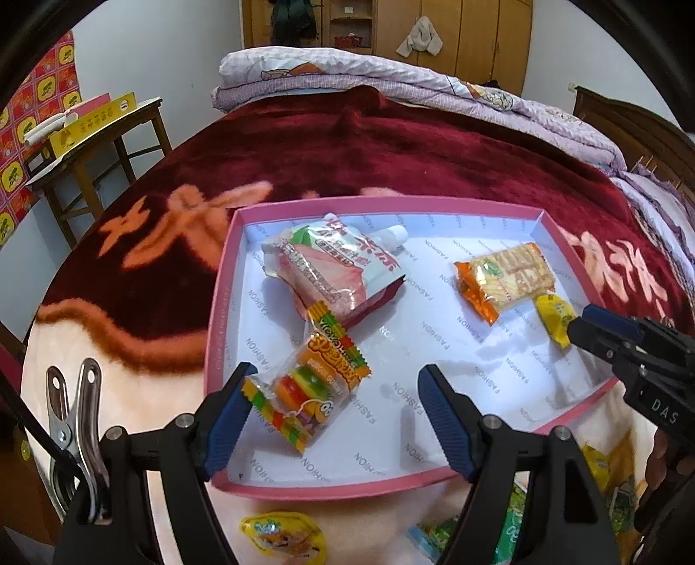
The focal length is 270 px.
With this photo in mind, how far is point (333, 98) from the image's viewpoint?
1.703 feet

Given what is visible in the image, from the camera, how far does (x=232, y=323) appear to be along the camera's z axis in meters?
0.148

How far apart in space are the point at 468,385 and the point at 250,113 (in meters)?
0.726

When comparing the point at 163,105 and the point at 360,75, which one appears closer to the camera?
the point at 360,75

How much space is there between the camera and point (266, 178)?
26.7cm

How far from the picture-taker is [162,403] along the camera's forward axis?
5.02 inches

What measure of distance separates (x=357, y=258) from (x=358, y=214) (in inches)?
2.26

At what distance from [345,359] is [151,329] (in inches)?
5.54

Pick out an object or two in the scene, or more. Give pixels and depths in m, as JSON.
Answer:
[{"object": "dark red plush blanket", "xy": [390, 143], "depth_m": 0.355}]

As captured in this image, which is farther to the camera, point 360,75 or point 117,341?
point 360,75

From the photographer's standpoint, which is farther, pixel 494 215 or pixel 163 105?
pixel 163 105

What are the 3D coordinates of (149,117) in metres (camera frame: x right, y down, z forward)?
(-0.831, -0.802, 0.755)

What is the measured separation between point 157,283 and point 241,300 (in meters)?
0.081

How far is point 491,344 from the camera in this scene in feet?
0.498

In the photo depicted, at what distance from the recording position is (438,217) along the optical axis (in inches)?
7.84

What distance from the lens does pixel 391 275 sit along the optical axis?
14.4cm

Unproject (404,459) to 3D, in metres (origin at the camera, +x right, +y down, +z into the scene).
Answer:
(0.035, 0.084, 0.117)

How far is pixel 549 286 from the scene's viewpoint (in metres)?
0.161
